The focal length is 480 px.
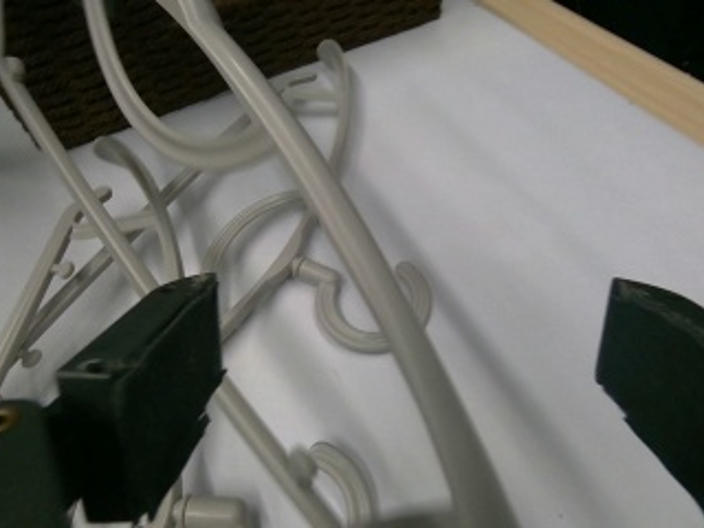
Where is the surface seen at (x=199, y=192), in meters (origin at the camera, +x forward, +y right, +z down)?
(0.343, -0.108, -0.051)

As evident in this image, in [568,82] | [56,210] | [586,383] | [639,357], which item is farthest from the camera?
[568,82]

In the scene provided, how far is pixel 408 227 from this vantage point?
306 millimetres

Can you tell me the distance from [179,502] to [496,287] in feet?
0.64

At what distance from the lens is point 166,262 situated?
0.29 metres

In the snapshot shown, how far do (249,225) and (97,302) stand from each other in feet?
0.34

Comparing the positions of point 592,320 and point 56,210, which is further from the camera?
point 56,210

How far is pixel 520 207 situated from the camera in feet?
1.01

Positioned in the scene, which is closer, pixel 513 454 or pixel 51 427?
pixel 51 427

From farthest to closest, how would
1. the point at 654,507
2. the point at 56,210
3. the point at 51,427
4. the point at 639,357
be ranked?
1. the point at 56,210
2. the point at 654,507
3. the point at 639,357
4. the point at 51,427

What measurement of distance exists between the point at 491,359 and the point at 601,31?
39.1cm

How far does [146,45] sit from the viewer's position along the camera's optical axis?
357mm

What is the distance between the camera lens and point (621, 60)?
429 mm

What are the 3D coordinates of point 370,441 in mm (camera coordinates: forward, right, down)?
(228, 9, 85)

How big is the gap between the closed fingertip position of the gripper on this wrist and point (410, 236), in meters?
0.19

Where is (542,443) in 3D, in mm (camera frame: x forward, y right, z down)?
(221, 89, 84)

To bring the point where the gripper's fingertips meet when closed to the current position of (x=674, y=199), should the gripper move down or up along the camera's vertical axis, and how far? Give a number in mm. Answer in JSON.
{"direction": "up", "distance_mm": 48}

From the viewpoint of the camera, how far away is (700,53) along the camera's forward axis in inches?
51.38

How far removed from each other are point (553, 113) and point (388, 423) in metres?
0.27

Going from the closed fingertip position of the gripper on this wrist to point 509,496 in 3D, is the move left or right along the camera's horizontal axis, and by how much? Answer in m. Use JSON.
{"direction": "right", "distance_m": 0.058}

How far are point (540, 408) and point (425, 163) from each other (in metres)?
0.18

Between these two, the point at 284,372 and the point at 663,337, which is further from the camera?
the point at 284,372

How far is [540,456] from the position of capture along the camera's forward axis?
0.713 ft

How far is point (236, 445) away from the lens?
0.763ft

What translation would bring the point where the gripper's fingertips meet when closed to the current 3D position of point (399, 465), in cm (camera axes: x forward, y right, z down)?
(10.8, 1.1, 8.7)

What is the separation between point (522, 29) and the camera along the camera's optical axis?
452 mm

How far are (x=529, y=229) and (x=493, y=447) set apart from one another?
0.455 feet
